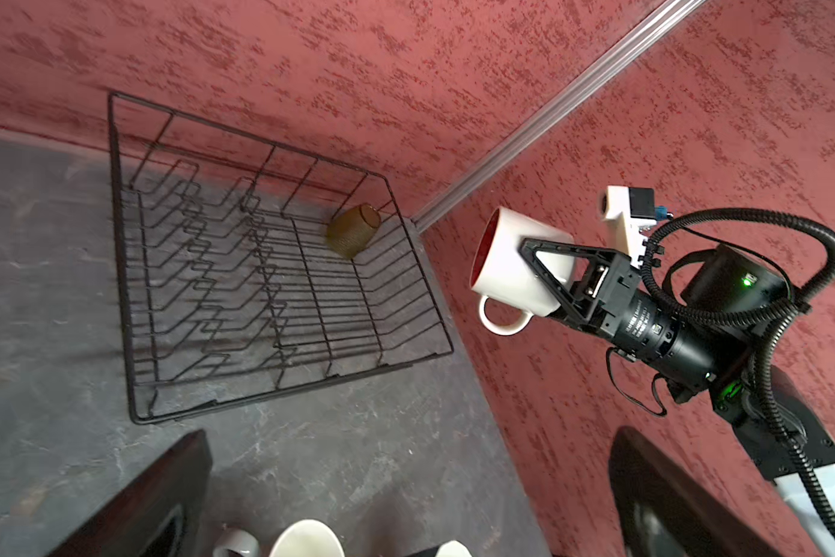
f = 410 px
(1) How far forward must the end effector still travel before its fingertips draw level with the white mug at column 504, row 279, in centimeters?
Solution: I'd say 25 cm.
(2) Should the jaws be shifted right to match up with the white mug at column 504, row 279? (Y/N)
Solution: Y.
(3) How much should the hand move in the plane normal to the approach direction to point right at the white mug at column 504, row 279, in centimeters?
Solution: You'd move 9 cm to the right and 13 cm down.
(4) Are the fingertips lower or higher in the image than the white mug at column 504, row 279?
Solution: In the image, the fingertips appear lower than the white mug at column 504, row 279.
